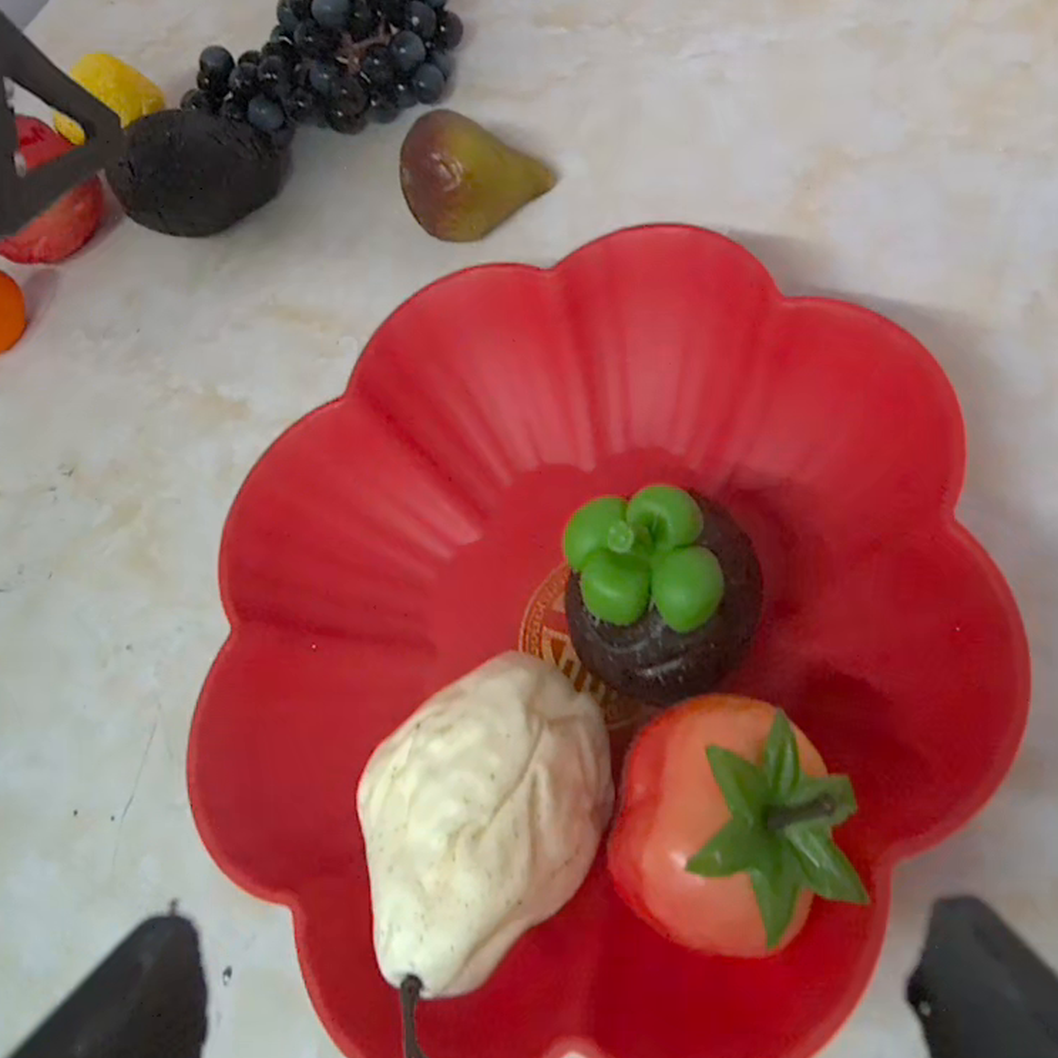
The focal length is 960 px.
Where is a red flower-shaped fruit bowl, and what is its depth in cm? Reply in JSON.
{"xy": [611, 372], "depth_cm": 36.0}
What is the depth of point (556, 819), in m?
0.26
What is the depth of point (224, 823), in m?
0.29
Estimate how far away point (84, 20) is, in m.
0.65
